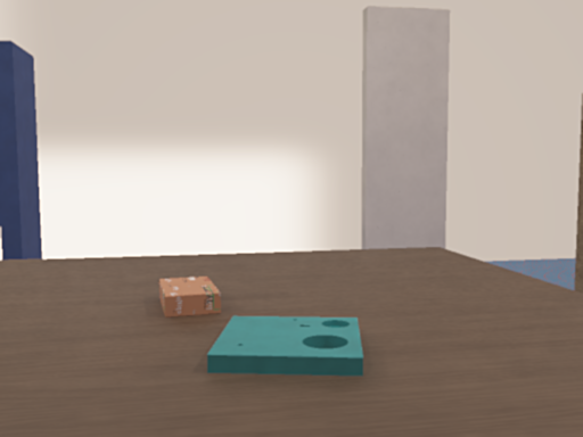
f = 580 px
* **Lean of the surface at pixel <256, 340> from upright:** 90 deg
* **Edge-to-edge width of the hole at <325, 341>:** 1.5 inches
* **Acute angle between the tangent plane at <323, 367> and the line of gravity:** 0 deg
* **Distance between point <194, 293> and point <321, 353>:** 8.7 inches
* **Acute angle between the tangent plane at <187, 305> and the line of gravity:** 0 deg
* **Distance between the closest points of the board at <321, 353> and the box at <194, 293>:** 2.8 inches
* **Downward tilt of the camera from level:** 5 deg
